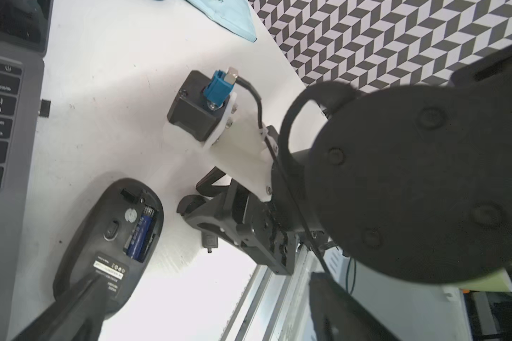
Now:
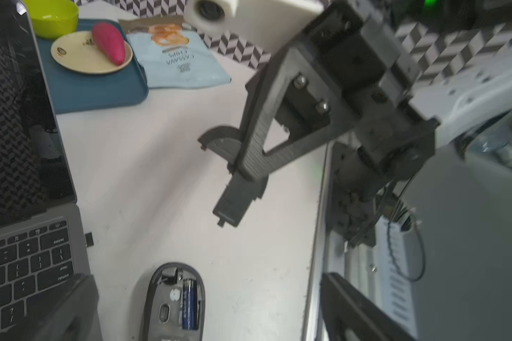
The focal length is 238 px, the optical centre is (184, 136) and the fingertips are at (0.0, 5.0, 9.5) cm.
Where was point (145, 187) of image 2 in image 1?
[131, 87]
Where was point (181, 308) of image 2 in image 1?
[131, 233]
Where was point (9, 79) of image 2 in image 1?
out of view
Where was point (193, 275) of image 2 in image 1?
[156, 205]
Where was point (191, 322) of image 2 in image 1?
[137, 252]
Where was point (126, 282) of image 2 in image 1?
[74, 178]
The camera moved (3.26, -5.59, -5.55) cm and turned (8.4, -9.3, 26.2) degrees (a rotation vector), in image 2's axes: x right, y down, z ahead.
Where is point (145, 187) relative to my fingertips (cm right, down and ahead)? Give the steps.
Match in image 1: (131, 87)
Lens distortion: small, but non-square pixels can throw off triangulation
Estimated depth: about 33.1 cm
Right of the camera: about -5.5 cm
Down from the camera: about 6.7 cm
From the fingertips = (right, down, depth) - fingertips = (-5.5, 6.7, 33.1) - (0.0, 5.0, 9.5) = (-5.5, 1.7, 23.6) cm
Would the fingertips close on that exact spot? no
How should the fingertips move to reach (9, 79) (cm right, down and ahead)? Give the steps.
Match in image 1: out of view, so can't triangulate
Estimated depth: about 22.1 cm
Right of the camera: about -16.4 cm
Down from the camera: about -4.9 cm
From the fingertips = (right, down, depth) - fingertips = (-16.4, -4.9, 22.1) - (0.0, 5.0, 9.5) = (-16.4, -9.9, 12.6) cm
Would the fingertips close on that exact spot? no
